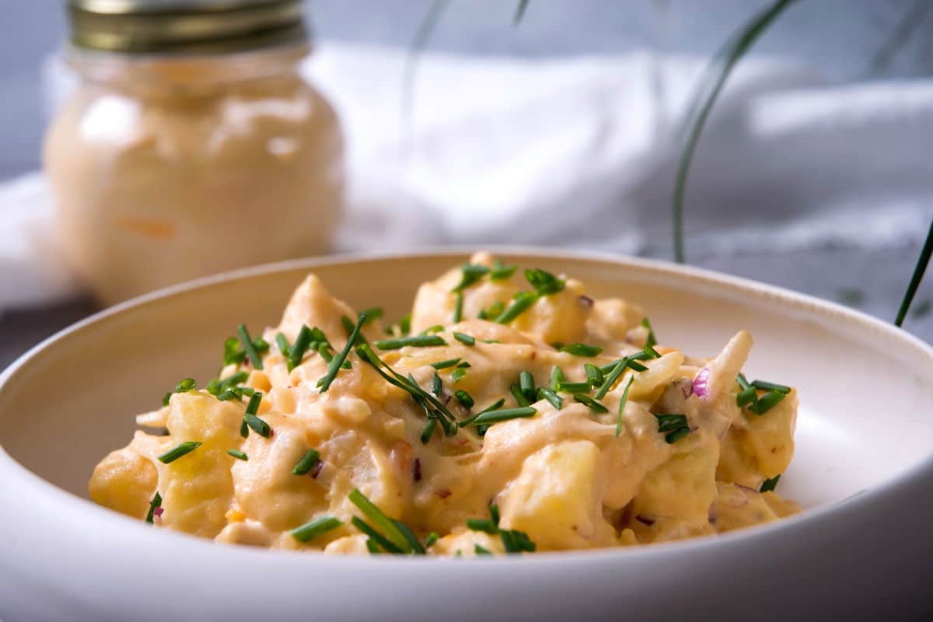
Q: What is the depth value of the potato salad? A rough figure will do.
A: 0.34 m
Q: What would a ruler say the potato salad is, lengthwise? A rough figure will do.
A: 0.13 m
